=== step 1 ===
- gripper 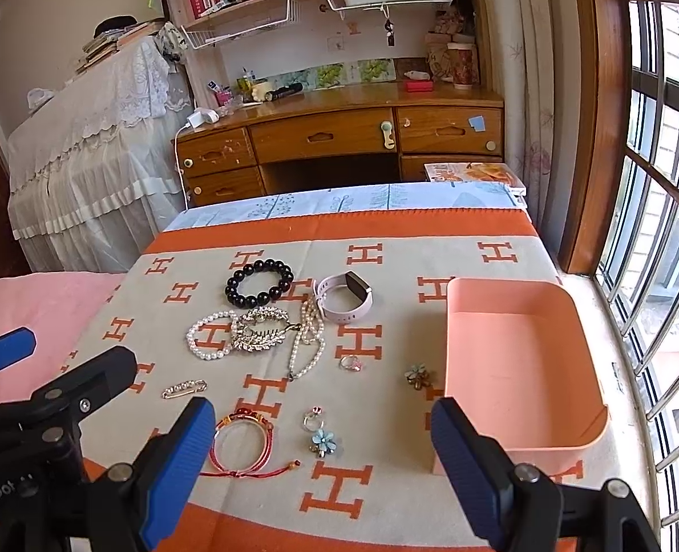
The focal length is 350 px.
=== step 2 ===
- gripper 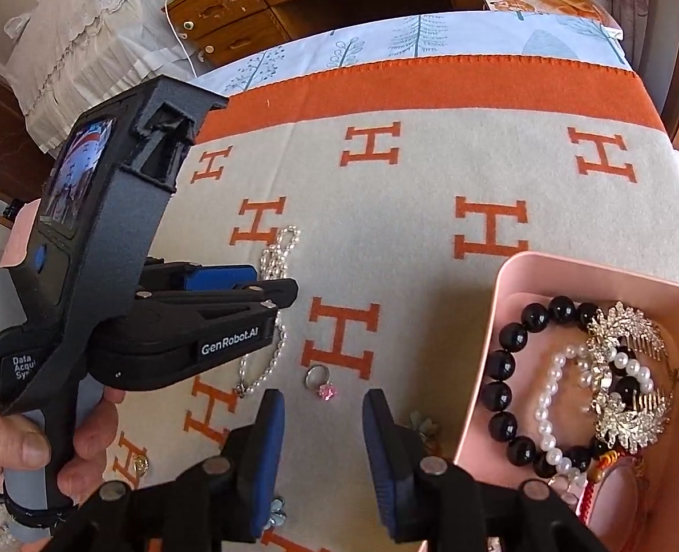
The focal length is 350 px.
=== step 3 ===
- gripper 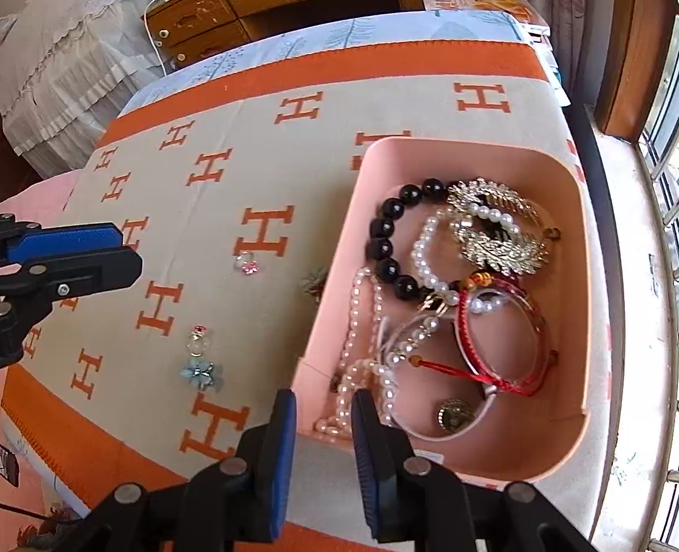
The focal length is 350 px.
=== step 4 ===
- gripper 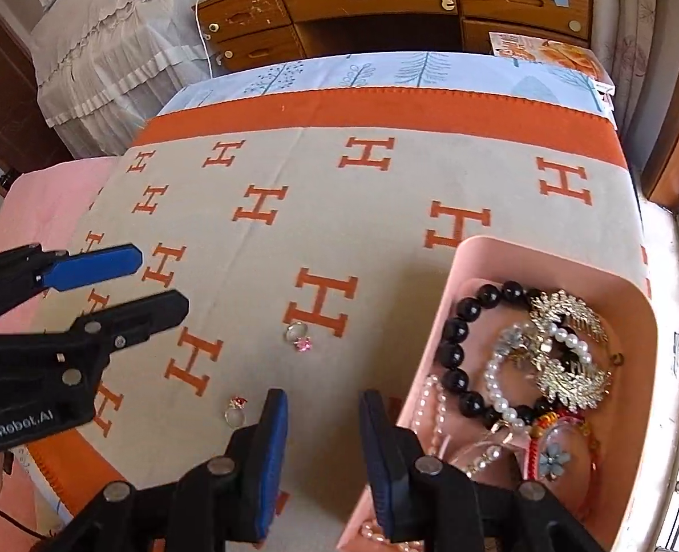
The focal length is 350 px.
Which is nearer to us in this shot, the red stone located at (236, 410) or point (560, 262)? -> point (560, 262)
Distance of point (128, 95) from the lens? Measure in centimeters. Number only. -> 120.3
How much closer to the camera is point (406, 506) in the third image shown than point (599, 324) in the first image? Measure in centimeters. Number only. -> 64.1
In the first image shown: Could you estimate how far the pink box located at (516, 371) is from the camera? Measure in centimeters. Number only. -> 28.0
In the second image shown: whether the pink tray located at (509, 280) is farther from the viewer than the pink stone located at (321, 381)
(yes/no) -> no
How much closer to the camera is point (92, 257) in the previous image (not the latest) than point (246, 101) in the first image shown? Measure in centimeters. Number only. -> 128.0
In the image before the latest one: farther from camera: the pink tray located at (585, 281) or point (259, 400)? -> point (259, 400)
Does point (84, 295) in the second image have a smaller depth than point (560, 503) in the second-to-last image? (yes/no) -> yes
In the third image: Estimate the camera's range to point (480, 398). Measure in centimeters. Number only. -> 16.4
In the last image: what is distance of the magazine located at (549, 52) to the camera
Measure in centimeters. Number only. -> 50.2
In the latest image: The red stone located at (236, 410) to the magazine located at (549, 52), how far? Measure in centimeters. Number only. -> 79.3
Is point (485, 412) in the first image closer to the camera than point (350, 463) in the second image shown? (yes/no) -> no
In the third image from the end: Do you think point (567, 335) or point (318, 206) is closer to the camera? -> point (567, 335)
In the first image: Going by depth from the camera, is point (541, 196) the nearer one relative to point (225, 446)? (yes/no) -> no
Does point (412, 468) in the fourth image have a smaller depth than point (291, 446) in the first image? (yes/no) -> yes
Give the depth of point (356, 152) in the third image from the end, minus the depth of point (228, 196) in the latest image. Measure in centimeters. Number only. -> -7.0
